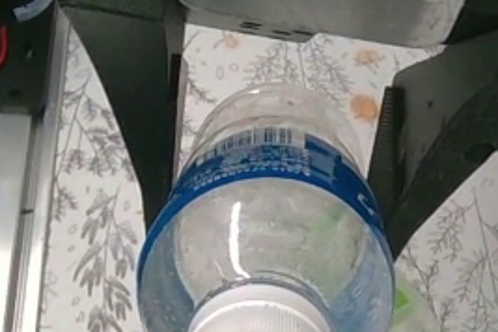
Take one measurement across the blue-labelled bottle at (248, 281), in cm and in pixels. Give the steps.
Actual size ≈ 6.1 cm
Endpoints: (144, 318), (384, 234)
Size in pixels = √((384 - 144)² + (318 - 234)²) = 254 px
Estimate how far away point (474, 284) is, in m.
0.478
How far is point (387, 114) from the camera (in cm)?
23.8
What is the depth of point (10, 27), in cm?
49.5
